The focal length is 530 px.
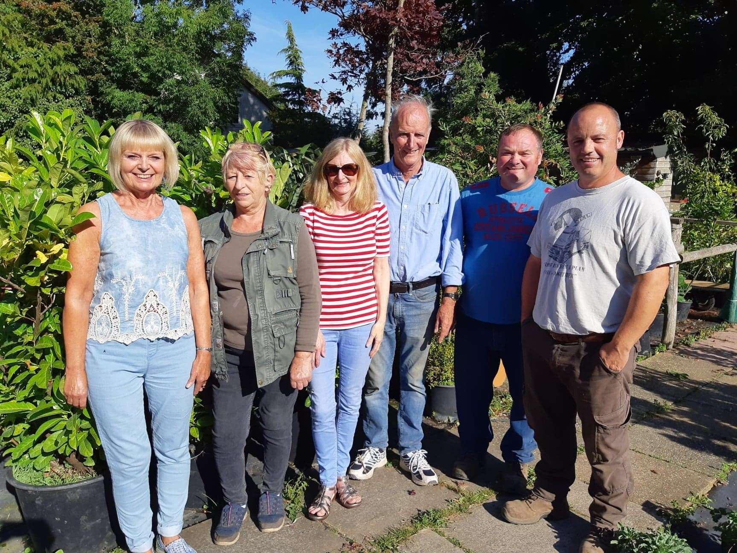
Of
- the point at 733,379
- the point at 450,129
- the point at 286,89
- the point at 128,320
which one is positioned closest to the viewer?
the point at 128,320

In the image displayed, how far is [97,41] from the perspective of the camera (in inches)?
657

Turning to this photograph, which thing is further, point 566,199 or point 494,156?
point 494,156

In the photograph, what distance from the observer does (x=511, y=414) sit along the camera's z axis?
121 inches

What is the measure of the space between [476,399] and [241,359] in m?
1.42

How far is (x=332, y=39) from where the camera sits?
8.60 metres

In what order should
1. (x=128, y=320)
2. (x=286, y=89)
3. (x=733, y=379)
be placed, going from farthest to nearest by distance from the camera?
(x=286, y=89) > (x=733, y=379) > (x=128, y=320)

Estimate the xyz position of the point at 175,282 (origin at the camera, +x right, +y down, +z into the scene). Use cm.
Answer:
(-81, 2, 225)

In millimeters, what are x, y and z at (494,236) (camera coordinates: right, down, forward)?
(695, -223, 2941)

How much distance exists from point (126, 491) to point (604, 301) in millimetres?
2225

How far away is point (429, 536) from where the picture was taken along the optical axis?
106 inches

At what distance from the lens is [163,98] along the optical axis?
16.8m

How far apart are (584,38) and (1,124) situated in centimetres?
1732

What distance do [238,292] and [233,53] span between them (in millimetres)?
18858

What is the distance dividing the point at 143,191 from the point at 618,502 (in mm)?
2543

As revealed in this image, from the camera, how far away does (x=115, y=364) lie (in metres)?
2.15

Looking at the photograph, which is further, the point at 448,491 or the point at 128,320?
the point at 448,491

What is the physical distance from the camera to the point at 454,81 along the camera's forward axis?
952 cm

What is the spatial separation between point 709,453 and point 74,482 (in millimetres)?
3868

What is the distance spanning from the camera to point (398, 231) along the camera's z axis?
2.97m

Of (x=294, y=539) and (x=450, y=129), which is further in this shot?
(x=450, y=129)

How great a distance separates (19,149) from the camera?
263 centimetres

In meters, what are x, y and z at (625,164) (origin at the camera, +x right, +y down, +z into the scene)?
(4.83, -2.11, 10.02)
